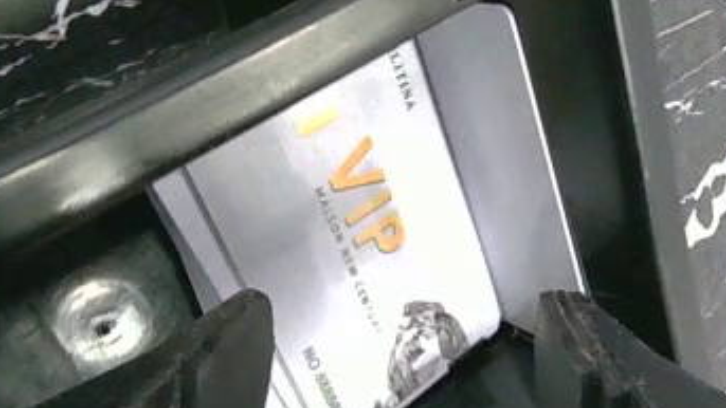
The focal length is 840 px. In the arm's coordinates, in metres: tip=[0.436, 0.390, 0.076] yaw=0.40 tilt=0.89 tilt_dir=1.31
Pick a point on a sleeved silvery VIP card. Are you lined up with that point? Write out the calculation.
Sleeved silvery VIP card: pixel (331, 210)
Spot straight below the gripper: (319, 264)
Gap right in the image ≈ 0.003 m
Gap up in the image ≈ 0.012 m
Image right, in the arm's axes = (cos(yaw), sin(yaw)) = (cos(0.40), sin(0.40)) = (0.921, 0.389)
Image up, in the arm's axes = (-sin(yaw), cos(yaw)) = (-0.389, 0.921)
Move = gap right · image right + gap up · image up = 0.003 · (0.921, 0.389) + 0.012 · (-0.389, 0.921) = (-0.002, 0.012) m
New position = tip + move = (0.436, 0.390) + (-0.002, 0.012) = (0.434, 0.402) m
Distance to move = √((-0.002)² + 0.012²) = 0.012 m
Lined up (within 0.02 m)? 0.012 < 0.02, so yes
